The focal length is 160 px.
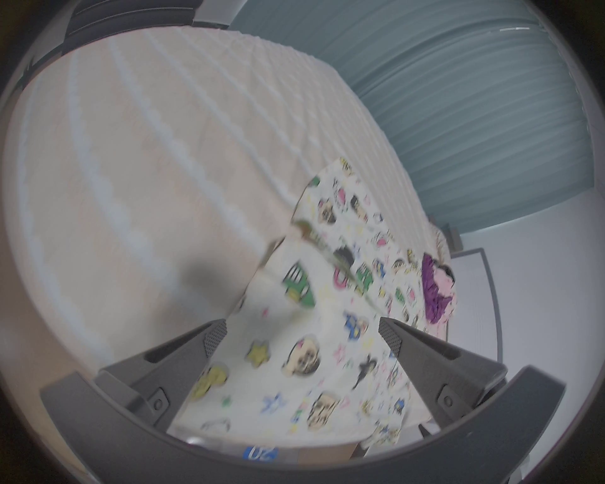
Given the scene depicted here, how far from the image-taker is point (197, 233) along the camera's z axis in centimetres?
12.1

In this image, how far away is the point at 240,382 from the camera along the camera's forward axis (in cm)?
10.4

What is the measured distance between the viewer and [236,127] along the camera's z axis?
172 mm

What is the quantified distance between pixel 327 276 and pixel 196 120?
0.786 feet

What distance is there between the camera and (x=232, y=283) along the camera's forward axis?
0.130m

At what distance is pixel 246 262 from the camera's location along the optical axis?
0.473 ft

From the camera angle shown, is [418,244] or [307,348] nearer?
[307,348]

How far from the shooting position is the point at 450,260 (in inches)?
47.41

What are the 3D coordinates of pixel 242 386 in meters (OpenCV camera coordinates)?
(-0.050, 0.121, 0.104)

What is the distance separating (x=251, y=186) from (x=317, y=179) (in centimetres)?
11.6

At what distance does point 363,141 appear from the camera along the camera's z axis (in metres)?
0.506

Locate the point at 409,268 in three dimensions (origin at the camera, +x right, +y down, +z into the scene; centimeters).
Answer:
(32.0, 8.0, 43.1)

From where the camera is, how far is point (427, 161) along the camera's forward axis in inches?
44.28

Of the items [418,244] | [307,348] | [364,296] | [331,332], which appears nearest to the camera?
[307,348]

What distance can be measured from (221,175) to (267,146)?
89 mm

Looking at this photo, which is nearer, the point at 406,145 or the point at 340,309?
the point at 340,309

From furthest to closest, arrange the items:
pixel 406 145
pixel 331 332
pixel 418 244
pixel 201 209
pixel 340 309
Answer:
pixel 406 145 → pixel 418 244 → pixel 340 309 → pixel 331 332 → pixel 201 209

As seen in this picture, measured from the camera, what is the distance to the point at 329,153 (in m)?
0.305

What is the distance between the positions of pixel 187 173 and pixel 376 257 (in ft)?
1.088

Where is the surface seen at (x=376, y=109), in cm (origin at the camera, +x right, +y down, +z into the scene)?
(61.9, -109.1, 104.7)

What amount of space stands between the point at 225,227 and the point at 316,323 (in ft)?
0.440

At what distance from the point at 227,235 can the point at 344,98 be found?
83.9cm

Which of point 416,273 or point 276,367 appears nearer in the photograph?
point 276,367
